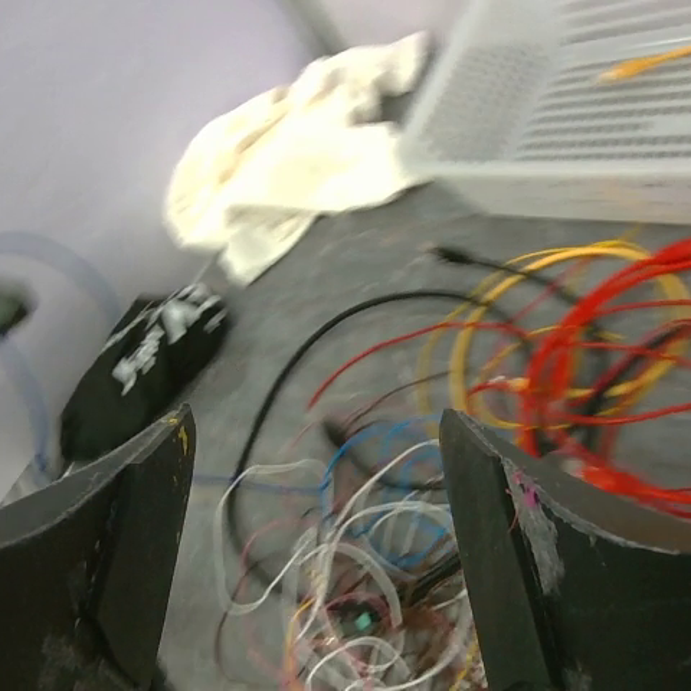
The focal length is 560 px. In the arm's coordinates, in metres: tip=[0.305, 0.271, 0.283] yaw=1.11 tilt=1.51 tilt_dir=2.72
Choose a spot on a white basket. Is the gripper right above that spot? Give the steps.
White basket: at (681, 143)
Going straight down, the gripper lands at: (565, 604)
Error right in the image ≈ 0.169 m
Error up in the image ≈ 0.307 m
Image right, in the arm's axes = (cos(yaw), sin(yaw)) = (cos(1.11), sin(1.11)) = (0.445, 0.896)
Image up, in the arm's axes = (-sin(yaw), cos(yaw)) = (-0.896, 0.445)
Move = error right × image right + error up × image up = 0.169 × (0.445, 0.896) + 0.307 × (-0.896, 0.445) = (-0.200, 0.288) m
New position = tip + move = (0.305, 0.271) + (-0.200, 0.288) = (0.105, 0.559) m
Length of the move = √((-0.200)² + 0.288²) = 0.351 m
Lined up (within 0.02 m)? 0.351 ≥ 0.02, so no
